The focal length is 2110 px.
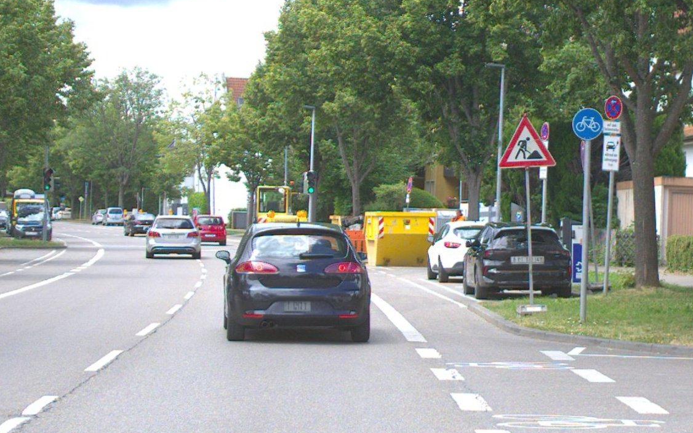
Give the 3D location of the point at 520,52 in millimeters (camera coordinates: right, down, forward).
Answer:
(5173, -4845, 62764)

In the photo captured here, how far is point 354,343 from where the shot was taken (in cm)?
2519

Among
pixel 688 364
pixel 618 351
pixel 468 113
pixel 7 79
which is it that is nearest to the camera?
pixel 688 364

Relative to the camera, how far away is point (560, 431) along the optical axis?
15214 mm

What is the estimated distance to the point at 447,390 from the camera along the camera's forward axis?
18.6 metres

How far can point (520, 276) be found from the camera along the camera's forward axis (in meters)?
38.3

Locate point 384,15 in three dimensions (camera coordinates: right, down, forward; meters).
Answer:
(1.14, -5.98, 63.10)

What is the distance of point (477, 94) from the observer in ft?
215

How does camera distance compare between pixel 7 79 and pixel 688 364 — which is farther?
pixel 7 79

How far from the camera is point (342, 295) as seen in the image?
24333mm

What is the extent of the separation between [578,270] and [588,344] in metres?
13.0

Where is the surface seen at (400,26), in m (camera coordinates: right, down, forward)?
(1.64, -5.71, 63.67)

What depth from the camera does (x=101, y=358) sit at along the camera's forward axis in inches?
873

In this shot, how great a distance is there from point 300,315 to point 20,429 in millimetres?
9440

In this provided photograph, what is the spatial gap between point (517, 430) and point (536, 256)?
23.3 m

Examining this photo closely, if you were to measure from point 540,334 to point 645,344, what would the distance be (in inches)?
104

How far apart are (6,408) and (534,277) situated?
22.9 metres

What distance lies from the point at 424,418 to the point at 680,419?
2.01m

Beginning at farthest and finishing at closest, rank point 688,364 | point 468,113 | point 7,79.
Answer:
point 468,113, point 7,79, point 688,364

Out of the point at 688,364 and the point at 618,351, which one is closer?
the point at 688,364

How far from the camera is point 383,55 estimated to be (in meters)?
63.2

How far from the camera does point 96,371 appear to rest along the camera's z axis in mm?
20274
